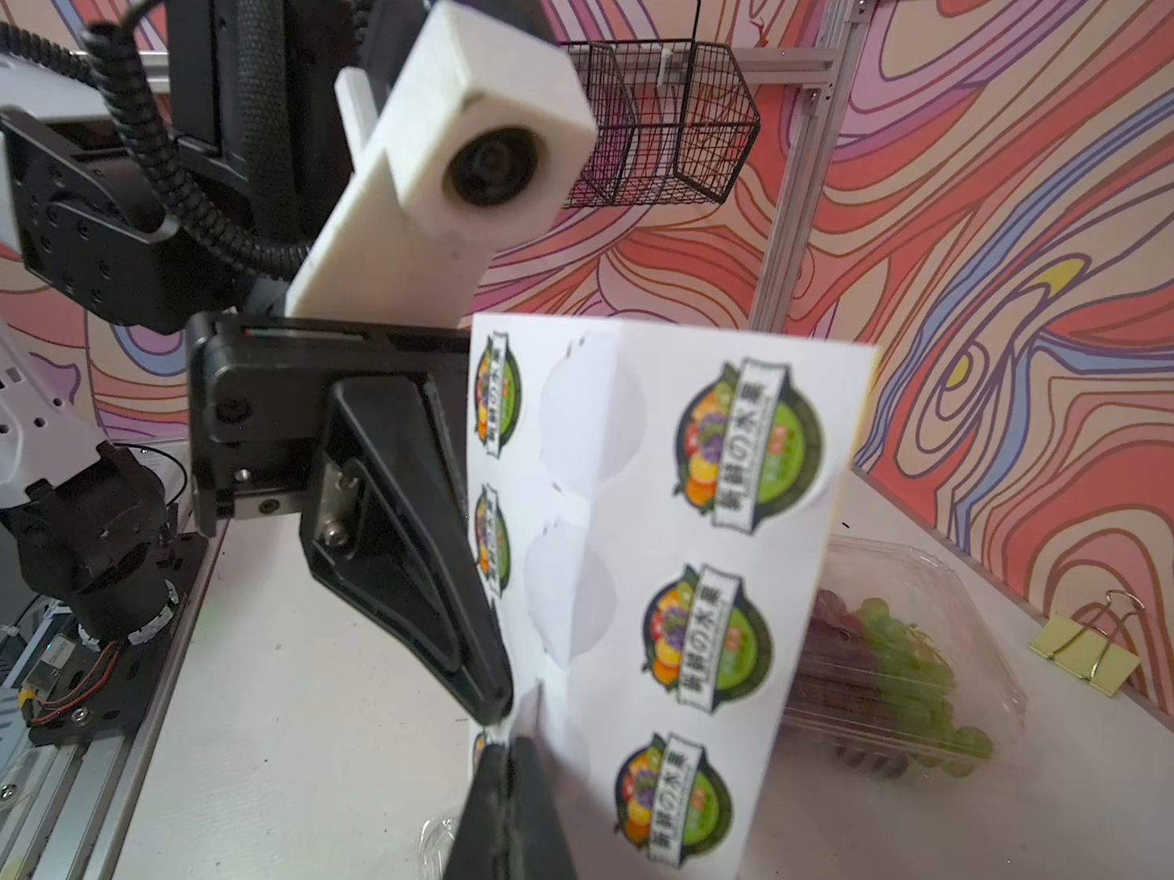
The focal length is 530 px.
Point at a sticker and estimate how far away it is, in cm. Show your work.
Location: (751, 428)
Opposite edges: (695, 507), (796, 393)
Apparent size = sqrt((796 - 695)**2 + (507 - 393)**2) = 152 px
True size ~ 2.0 cm
Depth = focal length * true size / apparent size = 530 * 2.0 / 152 = 7.0 cm
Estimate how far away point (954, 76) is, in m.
0.510
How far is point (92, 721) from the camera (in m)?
0.370
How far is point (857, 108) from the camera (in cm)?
61.5
